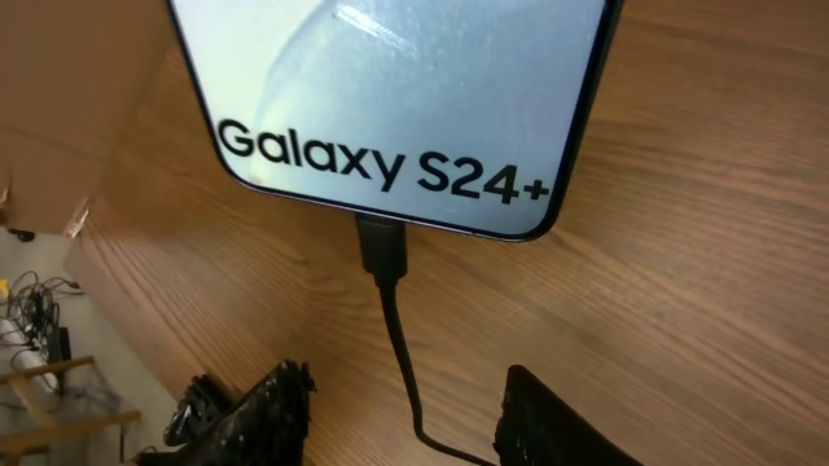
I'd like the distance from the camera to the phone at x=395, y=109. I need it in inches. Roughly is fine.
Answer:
About 3 inches.
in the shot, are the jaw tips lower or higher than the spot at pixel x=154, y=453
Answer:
Higher.
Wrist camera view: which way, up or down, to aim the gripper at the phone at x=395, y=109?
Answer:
Up.
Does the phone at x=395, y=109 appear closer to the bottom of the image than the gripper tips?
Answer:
No.
